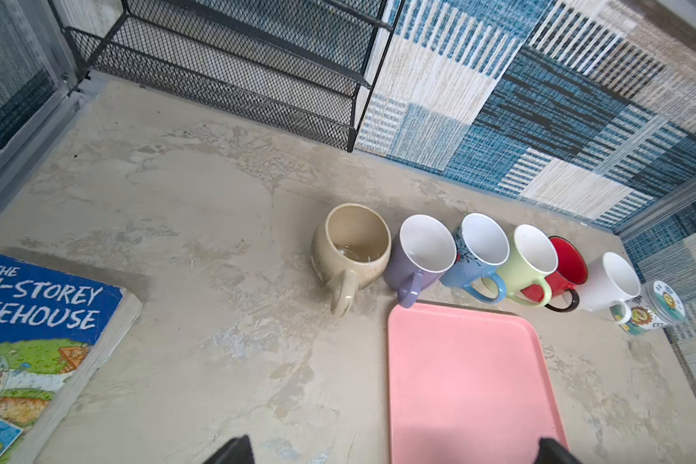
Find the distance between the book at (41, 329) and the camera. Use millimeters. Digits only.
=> 265
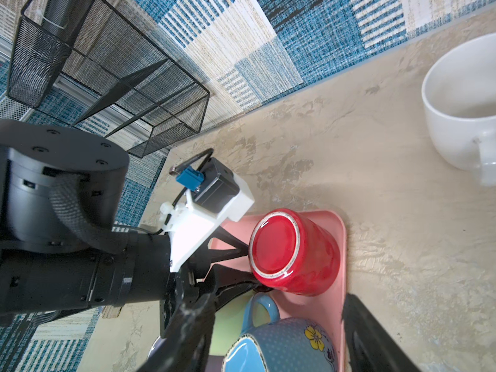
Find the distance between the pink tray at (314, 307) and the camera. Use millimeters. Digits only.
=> 270
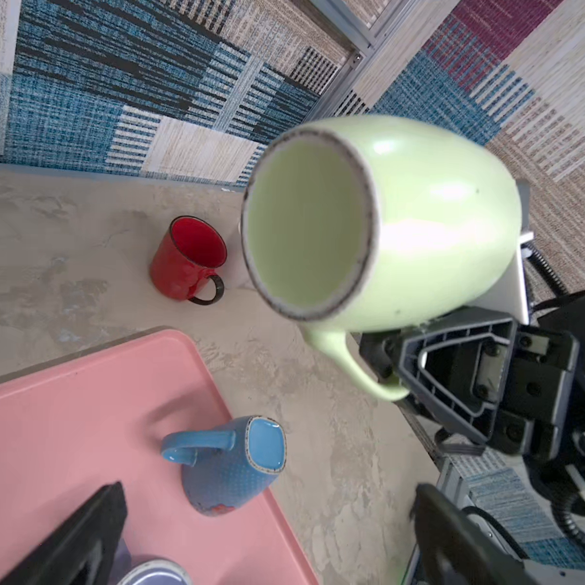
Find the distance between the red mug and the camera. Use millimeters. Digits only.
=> 427
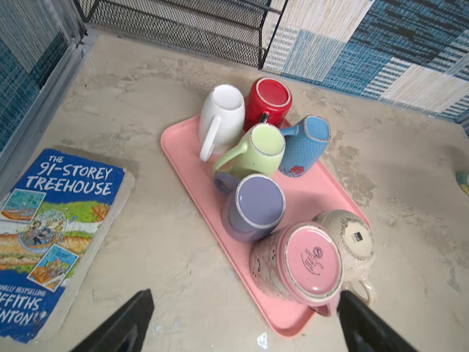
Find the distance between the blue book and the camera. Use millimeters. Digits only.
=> 242
